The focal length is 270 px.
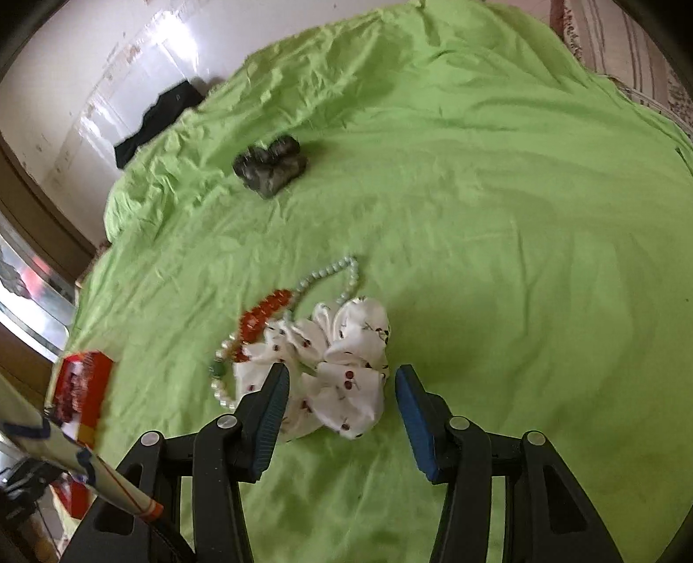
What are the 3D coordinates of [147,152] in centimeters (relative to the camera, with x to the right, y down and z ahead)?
(-47.8, -32.6, 46.8)

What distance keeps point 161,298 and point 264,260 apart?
0.184m

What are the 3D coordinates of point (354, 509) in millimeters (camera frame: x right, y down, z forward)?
(5, 109, 96)

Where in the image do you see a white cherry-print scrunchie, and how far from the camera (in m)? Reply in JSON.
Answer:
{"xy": [341, 365], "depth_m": 0.117}

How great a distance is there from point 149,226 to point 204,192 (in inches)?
6.25

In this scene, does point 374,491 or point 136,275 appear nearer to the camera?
point 374,491

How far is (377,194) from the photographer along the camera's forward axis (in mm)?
237

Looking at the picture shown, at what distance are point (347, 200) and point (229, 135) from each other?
291mm

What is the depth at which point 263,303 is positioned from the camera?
0.690 feet

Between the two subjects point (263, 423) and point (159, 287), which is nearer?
point (263, 423)

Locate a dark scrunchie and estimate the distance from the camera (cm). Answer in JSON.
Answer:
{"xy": [271, 167], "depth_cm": 30.9}

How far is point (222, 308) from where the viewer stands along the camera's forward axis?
228 mm

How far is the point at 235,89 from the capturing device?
0.356m

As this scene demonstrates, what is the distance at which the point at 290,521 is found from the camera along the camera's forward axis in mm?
99

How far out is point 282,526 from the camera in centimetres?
9.8

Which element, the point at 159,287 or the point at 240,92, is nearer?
the point at 159,287

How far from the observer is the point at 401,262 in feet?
0.597

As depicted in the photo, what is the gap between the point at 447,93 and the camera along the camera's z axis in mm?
252

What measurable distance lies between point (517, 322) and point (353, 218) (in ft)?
0.513
